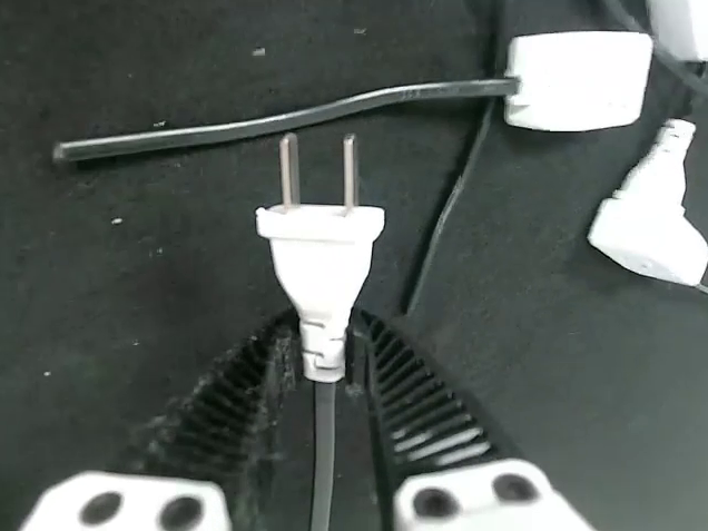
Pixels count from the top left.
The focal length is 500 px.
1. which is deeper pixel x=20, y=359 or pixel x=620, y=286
Pixel x=620, y=286
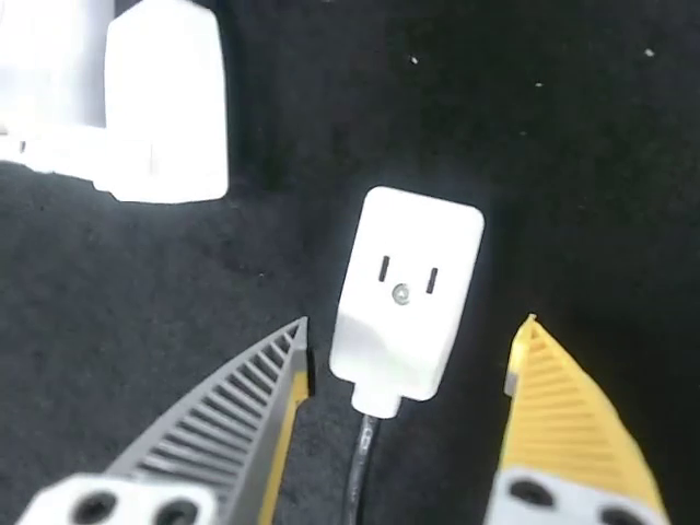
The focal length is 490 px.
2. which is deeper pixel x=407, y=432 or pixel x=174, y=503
Pixel x=407, y=432
